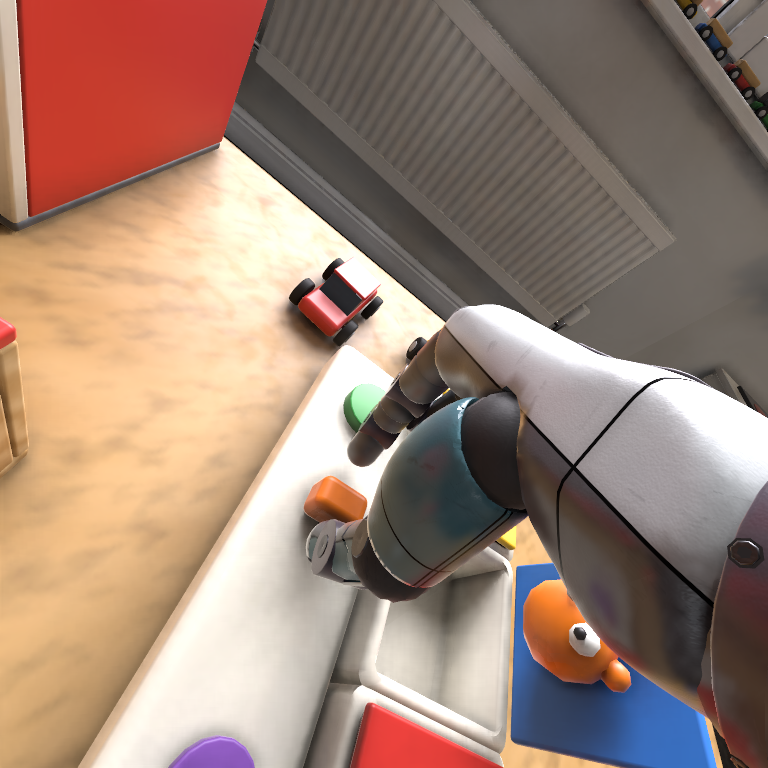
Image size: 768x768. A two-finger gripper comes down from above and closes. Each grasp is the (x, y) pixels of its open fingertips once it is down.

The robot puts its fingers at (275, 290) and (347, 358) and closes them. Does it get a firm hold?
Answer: Yes

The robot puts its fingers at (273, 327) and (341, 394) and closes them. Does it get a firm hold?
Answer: No

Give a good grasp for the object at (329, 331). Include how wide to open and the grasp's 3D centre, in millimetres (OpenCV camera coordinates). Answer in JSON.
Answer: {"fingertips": [[314, 279], [362, 325]], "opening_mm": 60, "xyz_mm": [-42, -75, 360]}

